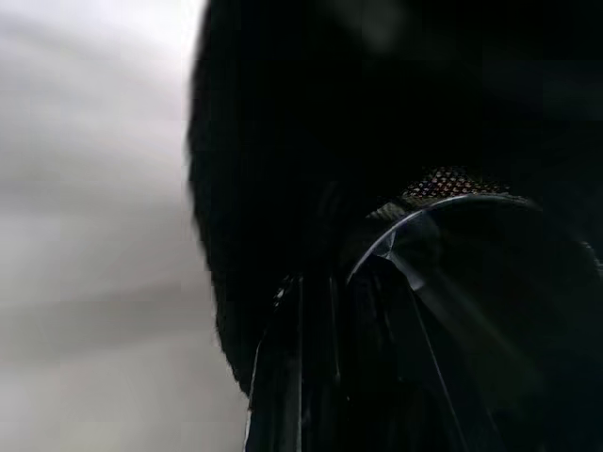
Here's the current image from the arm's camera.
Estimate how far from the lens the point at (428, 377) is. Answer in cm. 5.7 centimeters
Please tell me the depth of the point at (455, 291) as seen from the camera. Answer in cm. 12.3 centimeters
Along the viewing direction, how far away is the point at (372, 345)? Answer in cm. 6.2 centimeters
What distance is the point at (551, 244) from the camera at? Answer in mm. 89 millimeters
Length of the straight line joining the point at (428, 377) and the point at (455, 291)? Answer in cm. 7.3 centimeters
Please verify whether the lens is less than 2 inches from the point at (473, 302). No
